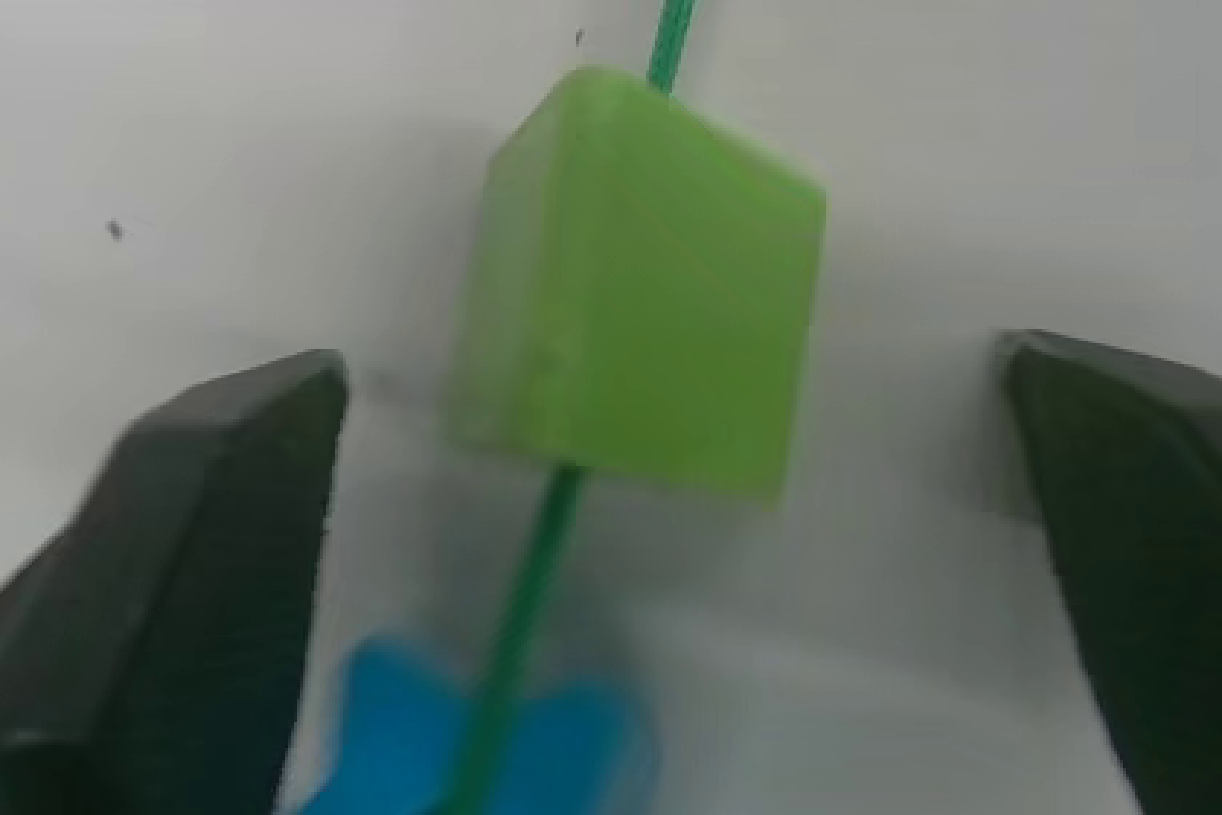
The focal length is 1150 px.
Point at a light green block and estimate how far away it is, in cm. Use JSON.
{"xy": [650, 248], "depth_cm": 8.5}
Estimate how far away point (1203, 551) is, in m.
0.070
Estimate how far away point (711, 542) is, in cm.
10.2
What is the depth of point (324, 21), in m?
0.115
